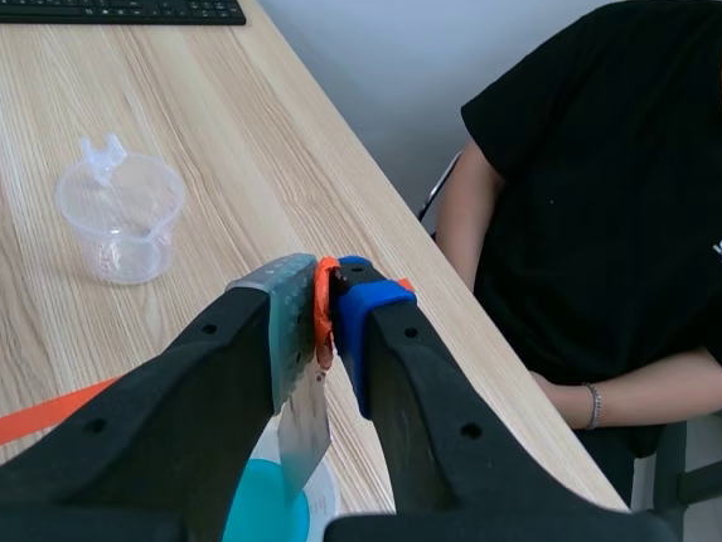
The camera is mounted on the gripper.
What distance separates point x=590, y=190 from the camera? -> approx. 0.608 m
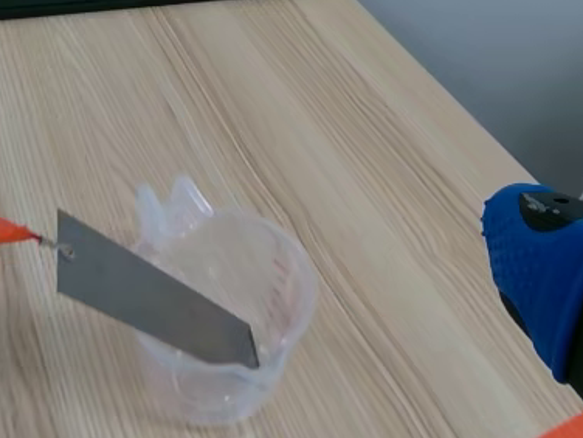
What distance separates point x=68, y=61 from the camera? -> approx. 0.514 m
